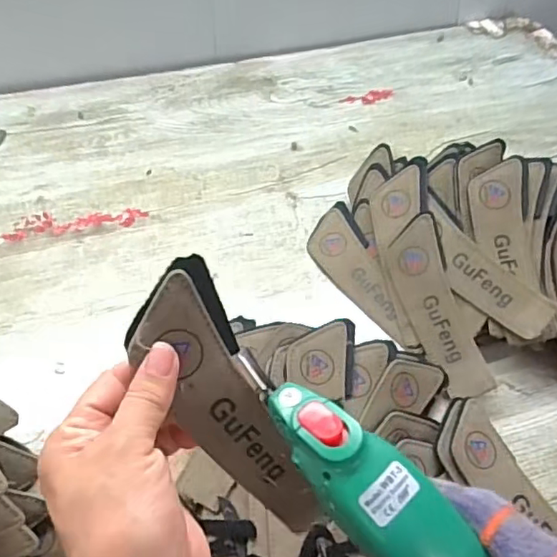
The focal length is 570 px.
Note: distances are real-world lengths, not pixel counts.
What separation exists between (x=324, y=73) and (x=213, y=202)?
25.9 cm

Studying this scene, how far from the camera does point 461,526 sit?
0.253 meters

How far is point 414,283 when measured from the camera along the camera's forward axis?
0.487 metres

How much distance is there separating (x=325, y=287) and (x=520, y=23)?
1.778 ft

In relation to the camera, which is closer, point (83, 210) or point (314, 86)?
point (83, 210)

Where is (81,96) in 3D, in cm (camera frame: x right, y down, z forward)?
(-23.5, -21.7, 68.5)

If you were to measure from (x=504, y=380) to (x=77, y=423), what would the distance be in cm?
34.5

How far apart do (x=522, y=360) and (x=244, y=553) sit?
27.1 cm

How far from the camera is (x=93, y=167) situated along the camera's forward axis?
0.609 meters

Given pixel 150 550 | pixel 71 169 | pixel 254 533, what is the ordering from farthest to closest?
pixel 71 169
pixel 254 533
pixel 150 550

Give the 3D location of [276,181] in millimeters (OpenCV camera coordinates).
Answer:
(-2, -102, 603)

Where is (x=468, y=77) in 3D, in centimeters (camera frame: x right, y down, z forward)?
(24.0, -25.3, 72.4)

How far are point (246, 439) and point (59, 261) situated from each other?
313 mm

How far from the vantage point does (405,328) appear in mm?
481

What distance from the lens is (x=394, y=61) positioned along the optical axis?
0.740 m

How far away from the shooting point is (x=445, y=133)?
653mm

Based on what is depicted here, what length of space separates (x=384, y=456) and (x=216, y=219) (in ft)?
1.180

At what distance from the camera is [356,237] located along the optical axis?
0.533 metres

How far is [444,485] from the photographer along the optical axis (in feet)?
0.893

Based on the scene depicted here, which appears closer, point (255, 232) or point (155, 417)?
point (155, 417)

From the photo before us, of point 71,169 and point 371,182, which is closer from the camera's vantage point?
point 371,182

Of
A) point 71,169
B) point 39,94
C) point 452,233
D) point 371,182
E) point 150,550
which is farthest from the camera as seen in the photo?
point 39,94

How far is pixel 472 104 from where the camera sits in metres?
0.691
